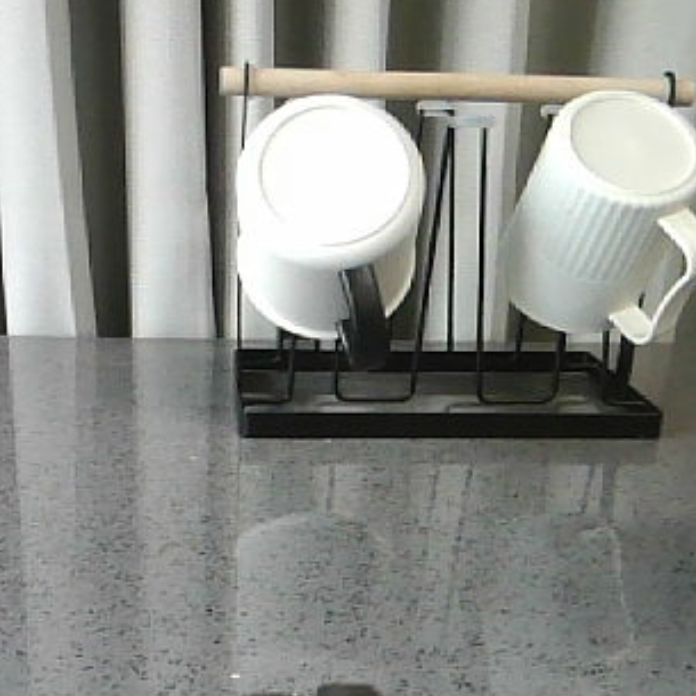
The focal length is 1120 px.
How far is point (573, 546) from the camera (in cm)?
46.2
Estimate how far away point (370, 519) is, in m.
0.482
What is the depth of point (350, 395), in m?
0.639
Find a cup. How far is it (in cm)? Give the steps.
Position in the image: (601, 213)
Edges: (572, 334), (670, 110)
Size in the image = √((670 − 572)² + (334 − 110)²) = 244 px
Physical size ≈ 11.7 cm
Distance = focal length × physical size / size in the image = 1120 × 11.7 / 244 = 53.7 cm
